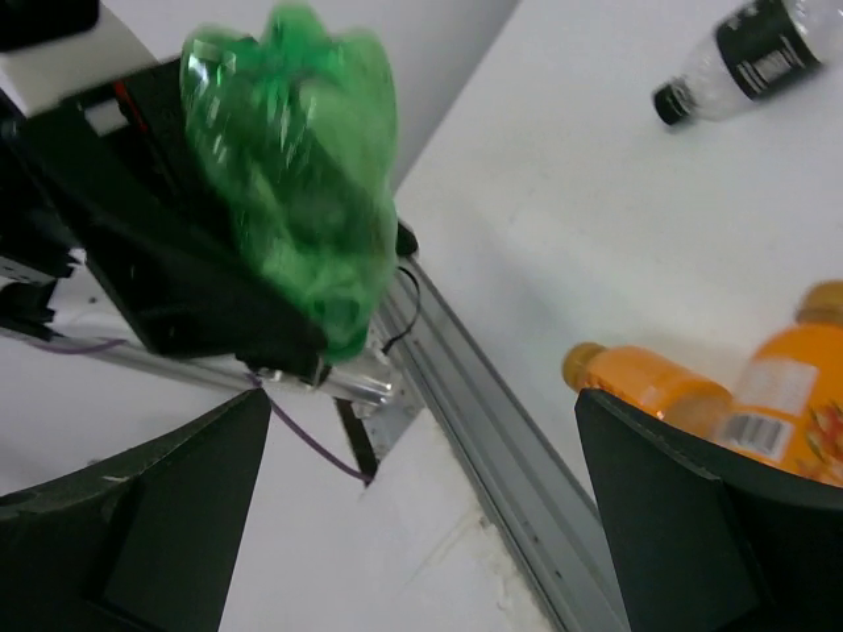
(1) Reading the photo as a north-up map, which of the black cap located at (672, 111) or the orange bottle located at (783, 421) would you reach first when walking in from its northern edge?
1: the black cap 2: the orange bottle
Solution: 1: the black cap
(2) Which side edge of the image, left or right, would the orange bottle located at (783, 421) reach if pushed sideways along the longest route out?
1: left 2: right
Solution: 1: left
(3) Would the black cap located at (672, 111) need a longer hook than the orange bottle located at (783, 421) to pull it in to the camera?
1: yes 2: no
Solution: 1: yes
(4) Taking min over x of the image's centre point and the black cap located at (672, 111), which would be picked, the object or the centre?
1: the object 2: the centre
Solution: 2: the centre
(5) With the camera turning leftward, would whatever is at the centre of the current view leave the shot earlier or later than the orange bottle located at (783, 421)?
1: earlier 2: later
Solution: 2: later
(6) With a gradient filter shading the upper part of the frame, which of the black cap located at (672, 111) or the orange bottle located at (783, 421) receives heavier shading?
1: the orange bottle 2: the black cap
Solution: 2: the black cap
